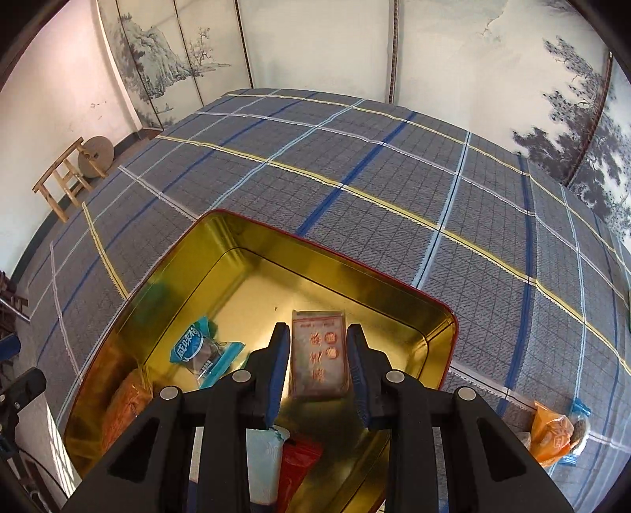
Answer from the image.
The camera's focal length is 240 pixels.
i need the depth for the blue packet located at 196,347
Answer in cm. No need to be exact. As far as I can tell, the blue packet located at 196,347 is 13 cm from the camera.
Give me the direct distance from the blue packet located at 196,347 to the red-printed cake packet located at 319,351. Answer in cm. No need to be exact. Taking depth into account, the blue packet located at 196,347 and the red-printed cake packet located at 319,351 are 8 cm apart.
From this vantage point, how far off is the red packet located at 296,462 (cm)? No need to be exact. From where the picture was taken, the red packet located at 296,462 is about 10 cm away.
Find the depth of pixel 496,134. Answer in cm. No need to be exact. Pixel 496,134 lies at roughly 38 cm from the camera.
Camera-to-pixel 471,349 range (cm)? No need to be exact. In camera coordinates, pixel 471,349 has a depth of 14 cm.
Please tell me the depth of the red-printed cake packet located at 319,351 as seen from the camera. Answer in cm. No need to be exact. The red-printed cake packet located at 319,351 lies at roughly 11 cm from the camera.
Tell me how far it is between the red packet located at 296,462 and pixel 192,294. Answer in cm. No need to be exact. Measured point to point, the red packet located at 296,462 and pixel 192,294 are 14 cm apart.
